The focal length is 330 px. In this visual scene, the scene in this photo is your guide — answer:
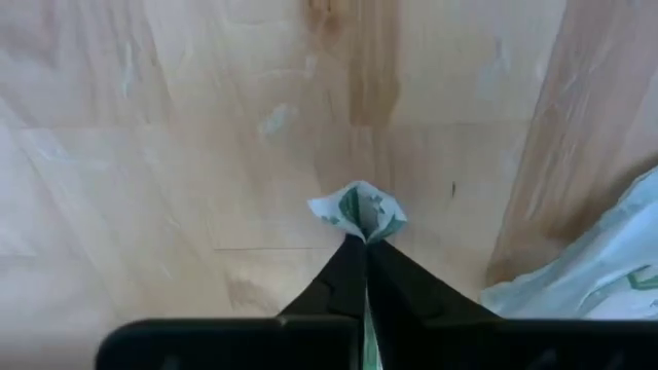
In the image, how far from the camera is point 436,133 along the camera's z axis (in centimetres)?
8.3

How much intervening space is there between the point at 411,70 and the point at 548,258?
74 millimetres

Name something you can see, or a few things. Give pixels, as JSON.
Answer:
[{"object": "white-green packet", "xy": [359, 210]}]

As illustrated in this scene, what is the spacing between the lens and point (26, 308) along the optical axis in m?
0.117

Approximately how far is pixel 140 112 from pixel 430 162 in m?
0.074

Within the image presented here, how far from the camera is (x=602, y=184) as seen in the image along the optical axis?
0.089 meters

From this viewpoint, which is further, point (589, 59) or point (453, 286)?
point (453, 286)

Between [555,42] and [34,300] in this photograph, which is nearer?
[555,42]

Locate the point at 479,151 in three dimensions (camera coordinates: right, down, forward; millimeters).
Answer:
(38, -10, 85)

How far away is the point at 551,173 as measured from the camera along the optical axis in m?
0.088

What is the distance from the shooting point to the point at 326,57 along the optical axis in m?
0.074

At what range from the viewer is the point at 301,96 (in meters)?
0.078

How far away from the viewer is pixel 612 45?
72mm

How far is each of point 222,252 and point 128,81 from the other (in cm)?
5.3

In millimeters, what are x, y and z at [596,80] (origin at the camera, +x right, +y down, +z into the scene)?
(61, -25, 76)

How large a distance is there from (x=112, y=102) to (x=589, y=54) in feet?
0.363

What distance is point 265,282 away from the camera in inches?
4.28
